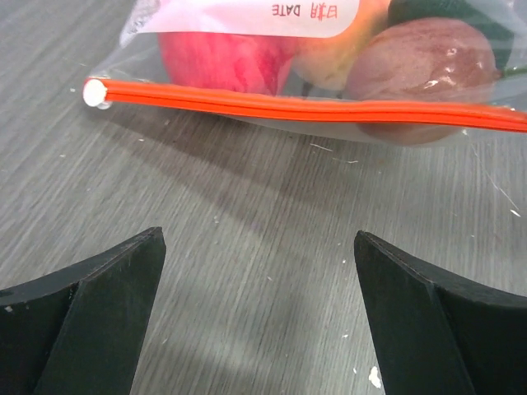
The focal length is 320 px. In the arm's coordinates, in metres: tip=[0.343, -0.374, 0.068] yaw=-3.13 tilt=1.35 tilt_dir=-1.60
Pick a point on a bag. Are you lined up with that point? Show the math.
Bag: pixel (398, 72)
Spot straight below the gripper: (242, 263)
Gap right in the image ≈ 0.051 m
Gap up in the image ≈ 0.061 m
Image right, in the arm's axes = (cos(yaw), sin(yaw)) = (cos(-3.13), sin(-3.13)) = (-1.000, -0.012)
Image up, in the arm's axes = (-sin(yaw), cos(yaw)) = (0.012, -1.000)
Move = gap right × image right + gap up × image up = 0.051 × (-1.000, -0.012) + 0.061 × (0.012, -1.000) = (-0.050, -0.062) m
Target = tip + move = (0.343, -0.374) + (-0.050, -0.062) = (0.293, -0.436) m
Distance to move = √((-0.050)² + (-0.062)²) = 0.080 m
Lined up (within 0.02 m)? 0.080 ≥ 0.02, so no
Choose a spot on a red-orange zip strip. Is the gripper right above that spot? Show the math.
Red-orange zip strip: pixel (163, 95)
Spot straight below the gripper: (242, 263)
Gap right in the image ≈ -0.053 m
Gap up in the image ≈ 0.072 m
Image right, in the arm's axes = (cos(yaw), sin(yaw)) = (cos(-3.13), sin(-3.13)) = (-1.000, -0.012)
Image up, in the arm's axes = (-sin(yaw), cos(yaw)) = (0.012, -1.000)
Move = gap right × image right + gap up × image up = -0.053 × (-1.000, -0.012) + 0.072 × (0.012, -1.000) = (0.054, -0.071) m
Target = tip + move = (0.343, -0.374) + (0.054, -0.071) = (0.397, -0.445) m
Distance to move = √(0.054² + (-0.071)²) = 0.089 m
Lined up (within 0.02 m)? 0.089 ≥ 0.02, so no
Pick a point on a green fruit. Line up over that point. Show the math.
Green fruit: pixel (410, 14)
Spot straight below the gripper: (242, 263)
Gap right in the image ≈ 0.056 m
Gap up in the image ≈ 0.089 m
Image right, in the arm's axes = (cos(yaw), sin(yaw)) = (cos(-3.13), sin(-3.13)) = (-1.000, -0.012)
Image up, in the arm's axes = (-sin(yaw), cos(yaw)) = (0.012, -1.000)
Move = gap right × image right + gap up × image up = 0.056 × (-1.000, -0.012) + 0.089 × (0.012, -1.000) = (-0.055, -0.090) m
Target = tip + move = (0.343, -0.374) + (-0.055, -0.090) = (0.288, -0.464) m
Distance to move = √((-0.055)² + (-0.090)²) = 0.105 m
Lined up before the move (within 0.02 m)? 0.105 ≥ 0.02, so no
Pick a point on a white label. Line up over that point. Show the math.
White label: pixel (295, 18)
Spot straight below the gripper: (242, 263)
Gap right in the image ≈ 0.005 m
Gap up in the image ≈ 0.085 m
Image right, in the arm's axes = (cos(yaw), sin(yaw)) = (cos(-3.13), sin(-3.13)) = (-1.000, -0.012)
Image up, in the arm's axes = (-sin(yaw), cos(yaw)) = (0.012, -1.000)
Move = gap right × image right + gap up × image up = 0.005 × (-1.000, -0.012) + 0.085 × (0.012, -1.000) = (-0.004, -0.085) m
Target = tip + move = (0.343, -0.374) + (-0.004, -0.085) = (0.339, -0.459) m
Distance to move = √((-0.004)² + (-0.085)²) = 0.085 m
Lined up before the move (within 0.02 m)? 0.085 ≥ 0.02, so no
